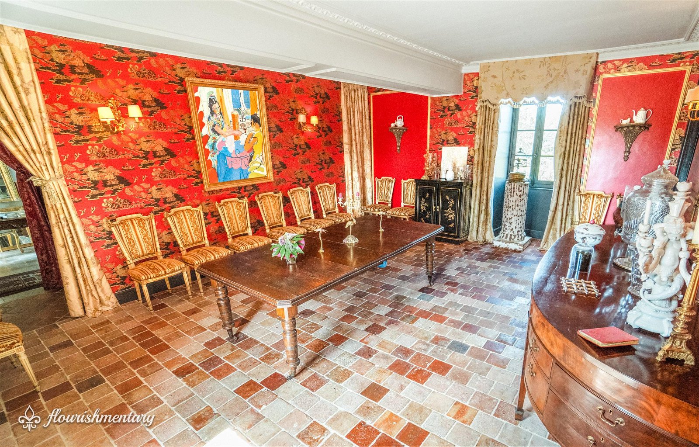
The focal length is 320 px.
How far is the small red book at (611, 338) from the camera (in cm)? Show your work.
Endpoints: (577, 332), (639, 339)
True size ≈ 28.6 cm
Apparent size = √((639 - 577)² + (339 - 332)²) = 62 px
Distance from the camera = focal length × true size / apparent size = 320 × 28.6 / 62 = 147.6 cm
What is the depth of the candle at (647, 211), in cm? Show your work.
Endpoints: (648, 198), (648, 224)
True size ≈ 13.3 cm
Apparent size = 224 - 198 = 26 px
Distance from the camera = focal length × true size / apparent size = 320 × 13.3 / 26 = 163.7 cm
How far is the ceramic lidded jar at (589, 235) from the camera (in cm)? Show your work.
Endpoints: (574, 233), (605, 233)
True size ≈ 21.9 cm
Apparent size = 605 - 574 = 31 px
Distance from the camera = focal length × true size / apparent size = 320 × 21.9 / 31 = 226.1 cm
